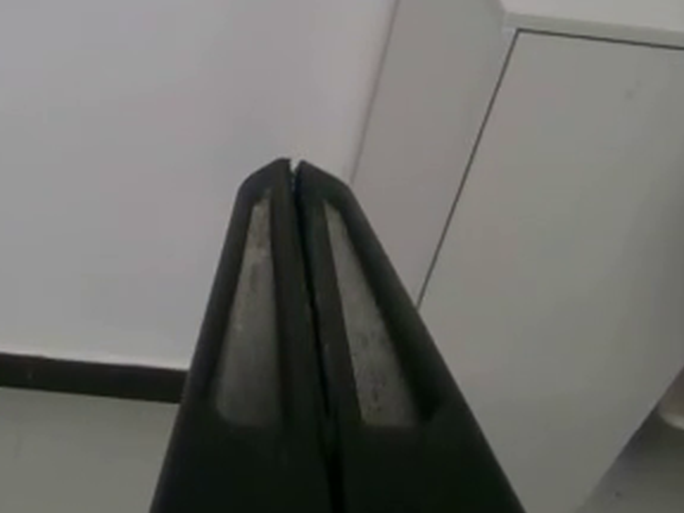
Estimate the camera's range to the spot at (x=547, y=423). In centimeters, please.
67.0 centimeters
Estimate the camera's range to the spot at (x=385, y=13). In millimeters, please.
675 millimeters
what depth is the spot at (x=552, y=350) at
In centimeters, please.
60.1 centimeters
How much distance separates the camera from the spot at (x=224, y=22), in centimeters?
66.6 centimeters
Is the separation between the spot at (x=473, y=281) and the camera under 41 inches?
yes
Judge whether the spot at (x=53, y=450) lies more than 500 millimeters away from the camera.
yes
